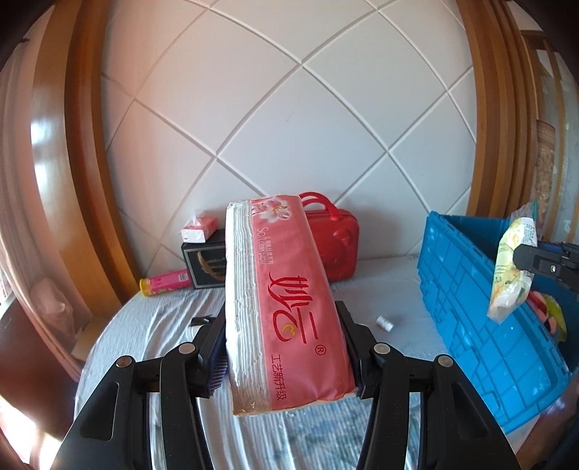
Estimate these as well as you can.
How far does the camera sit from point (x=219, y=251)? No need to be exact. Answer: About 70 cm
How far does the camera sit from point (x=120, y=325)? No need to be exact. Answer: About 59 cm
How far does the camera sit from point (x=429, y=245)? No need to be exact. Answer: About 53 cm
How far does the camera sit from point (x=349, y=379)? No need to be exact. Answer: About 7 cm
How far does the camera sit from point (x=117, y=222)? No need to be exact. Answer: About 69 cm
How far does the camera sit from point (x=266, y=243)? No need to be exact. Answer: About 11 cm
